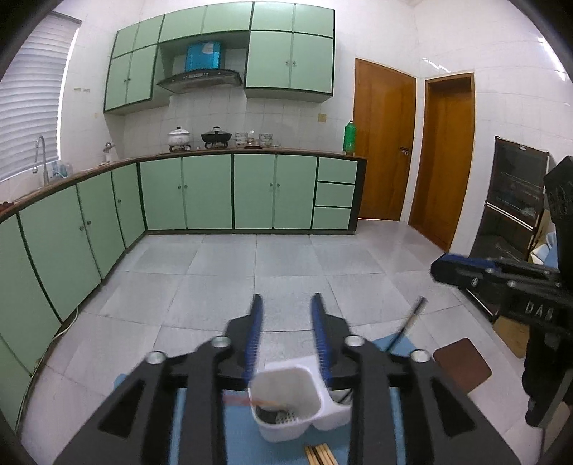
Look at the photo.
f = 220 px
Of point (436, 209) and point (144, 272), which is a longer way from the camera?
point (436, 209)

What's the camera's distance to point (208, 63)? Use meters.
1.45 m

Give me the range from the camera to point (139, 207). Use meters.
1.72 m

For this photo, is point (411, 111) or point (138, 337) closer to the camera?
point (138, 337)

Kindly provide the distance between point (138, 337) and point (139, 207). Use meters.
1.34 m

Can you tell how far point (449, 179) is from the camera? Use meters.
1.88 m

